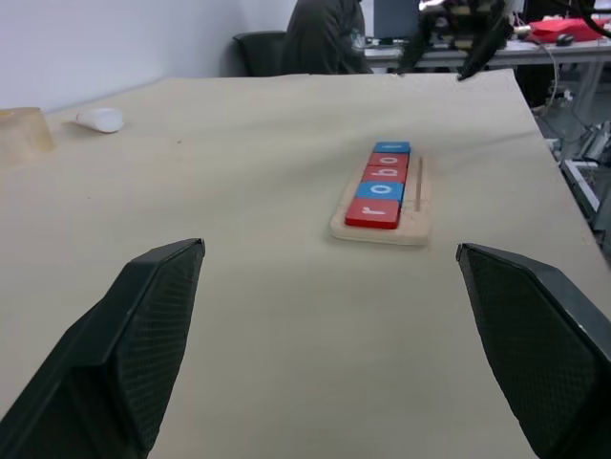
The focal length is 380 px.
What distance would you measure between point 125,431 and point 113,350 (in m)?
0.018

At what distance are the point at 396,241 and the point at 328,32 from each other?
939 mm

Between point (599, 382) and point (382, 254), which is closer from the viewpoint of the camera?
point (599, 382)

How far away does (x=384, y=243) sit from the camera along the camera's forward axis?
23.5cm

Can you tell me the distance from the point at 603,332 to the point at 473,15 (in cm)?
34.1

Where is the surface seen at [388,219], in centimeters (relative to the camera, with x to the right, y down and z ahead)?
(5.2, -0.8, 23.4)

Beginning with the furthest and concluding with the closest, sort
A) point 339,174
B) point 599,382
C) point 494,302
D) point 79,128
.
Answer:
point 79,128, point 339,174, point 494,302, point 599,382

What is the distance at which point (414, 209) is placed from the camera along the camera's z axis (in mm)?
257

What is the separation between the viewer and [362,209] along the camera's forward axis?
248 mm

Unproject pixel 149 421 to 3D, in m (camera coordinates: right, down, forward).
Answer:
(-0.029, 0.035, 0.069)

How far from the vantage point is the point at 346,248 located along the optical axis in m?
0.237

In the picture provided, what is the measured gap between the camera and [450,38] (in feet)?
1.113

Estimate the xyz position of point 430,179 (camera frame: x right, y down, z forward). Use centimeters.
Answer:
(10.5, -4.4, 31.4)

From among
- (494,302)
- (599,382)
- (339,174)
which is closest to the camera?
(599,382)

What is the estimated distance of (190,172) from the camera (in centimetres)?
36.4

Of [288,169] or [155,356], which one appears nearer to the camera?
[155,356]

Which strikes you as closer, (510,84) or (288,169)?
(288,169)

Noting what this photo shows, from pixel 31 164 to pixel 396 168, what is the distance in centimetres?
39.2

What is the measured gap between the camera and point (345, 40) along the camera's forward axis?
107.3cm

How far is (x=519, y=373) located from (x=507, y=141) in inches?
14.18

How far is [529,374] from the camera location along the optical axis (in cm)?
7.1

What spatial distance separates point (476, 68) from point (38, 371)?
38.6 cm

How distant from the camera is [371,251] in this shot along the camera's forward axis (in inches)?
9.11
